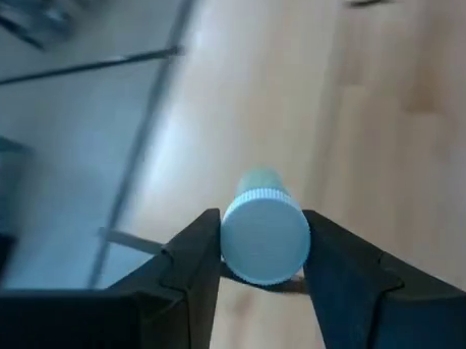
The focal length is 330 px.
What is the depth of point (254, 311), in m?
0.407
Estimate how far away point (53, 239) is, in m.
2.098
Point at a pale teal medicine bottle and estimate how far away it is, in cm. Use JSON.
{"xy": [264, 238], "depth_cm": 9.1}
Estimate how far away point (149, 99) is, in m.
2.061
